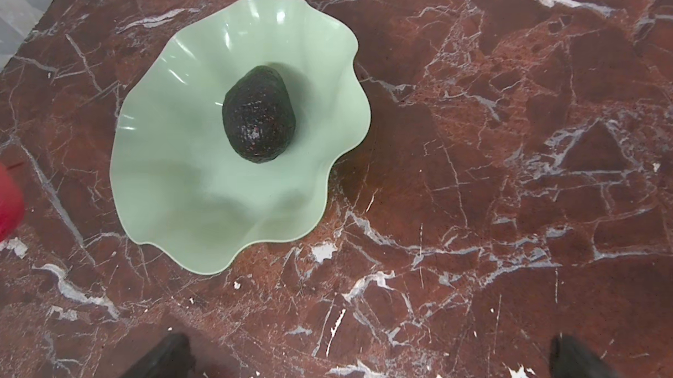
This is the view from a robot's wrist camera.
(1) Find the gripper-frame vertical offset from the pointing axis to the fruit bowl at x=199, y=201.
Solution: 4.3 inches down.
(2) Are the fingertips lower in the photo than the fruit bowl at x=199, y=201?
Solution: Yes.
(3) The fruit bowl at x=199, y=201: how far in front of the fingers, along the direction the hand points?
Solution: About 8.4 inches.
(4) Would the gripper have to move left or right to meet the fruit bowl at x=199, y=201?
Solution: Left.
